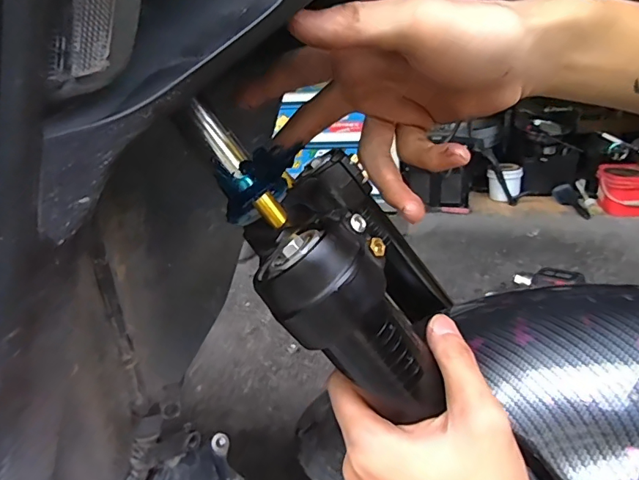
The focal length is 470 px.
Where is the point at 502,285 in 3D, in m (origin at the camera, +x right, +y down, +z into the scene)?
(0.463, 0.112, 1.202)

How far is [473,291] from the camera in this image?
1.208 meters

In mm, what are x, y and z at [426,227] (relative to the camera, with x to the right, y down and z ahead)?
(341, -43, 1488)

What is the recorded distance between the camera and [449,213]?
1621 mm

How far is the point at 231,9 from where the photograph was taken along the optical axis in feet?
0.538

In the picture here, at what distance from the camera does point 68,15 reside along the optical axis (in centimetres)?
12.8

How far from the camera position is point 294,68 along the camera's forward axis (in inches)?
9.53

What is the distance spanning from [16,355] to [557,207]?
1760mm

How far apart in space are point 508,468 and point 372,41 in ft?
0.674

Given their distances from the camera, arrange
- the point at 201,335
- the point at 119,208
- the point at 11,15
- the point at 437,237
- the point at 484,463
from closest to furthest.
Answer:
the point at 11,15, the point at 484,463, the point at 119,208, the point at 201,335, the point at 437,237

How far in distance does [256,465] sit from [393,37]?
750mm

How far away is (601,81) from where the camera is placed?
24.8 centimetres

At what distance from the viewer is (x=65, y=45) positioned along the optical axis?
131 millimetres

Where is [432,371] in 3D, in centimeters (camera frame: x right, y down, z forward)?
(6.1, 7.0, 26.0)

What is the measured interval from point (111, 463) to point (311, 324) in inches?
11.22

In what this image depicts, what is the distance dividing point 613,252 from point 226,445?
1.327m

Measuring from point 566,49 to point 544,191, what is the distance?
1.630 metres

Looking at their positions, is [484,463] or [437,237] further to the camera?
[437,237]

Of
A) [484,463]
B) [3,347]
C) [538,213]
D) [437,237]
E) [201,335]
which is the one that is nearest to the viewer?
[3,347]

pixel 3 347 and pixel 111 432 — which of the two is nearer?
pixel 3 347

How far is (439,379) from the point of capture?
0.258 metres

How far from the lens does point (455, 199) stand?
5.464 ft
